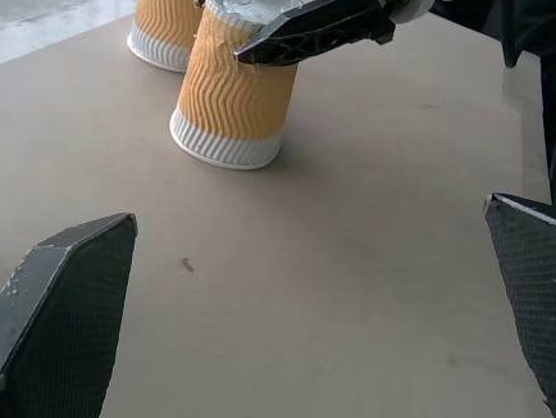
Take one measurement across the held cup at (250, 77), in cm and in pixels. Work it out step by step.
Actual size ≈ 5.9 cm
Endpoints: (188, 62), (293, 88)
Apparent size = sqrt((293 - 188)^2 + (88 - 62)^2) = 108 px
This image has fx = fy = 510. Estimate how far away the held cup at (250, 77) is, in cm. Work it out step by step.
Distance = focal length * actual size / apparent size = 510 * 5.9 / 108 = 27.9 cm
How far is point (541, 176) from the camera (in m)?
0.389
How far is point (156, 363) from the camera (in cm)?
18.4
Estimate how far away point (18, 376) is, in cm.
5.8
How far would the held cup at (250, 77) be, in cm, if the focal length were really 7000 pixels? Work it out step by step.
Distance = focal length * actual size / apparent size = 7000 * 5.9 / 108 = 382.4 cm
